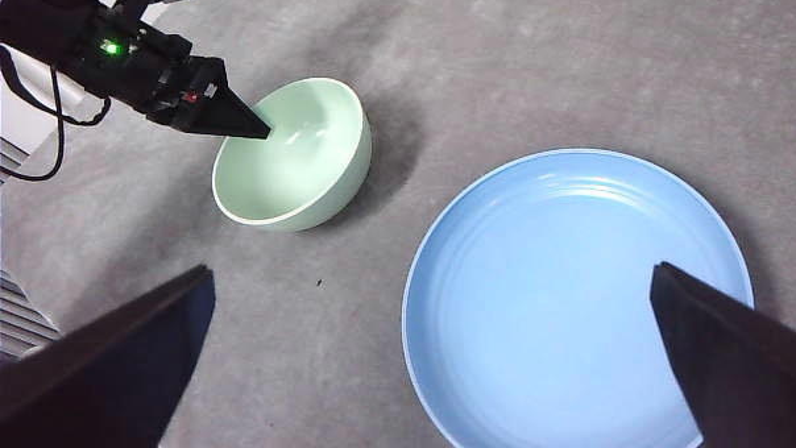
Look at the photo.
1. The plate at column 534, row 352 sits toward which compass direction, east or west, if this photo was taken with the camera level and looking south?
West
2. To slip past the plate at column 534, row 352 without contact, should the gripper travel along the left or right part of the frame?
Left
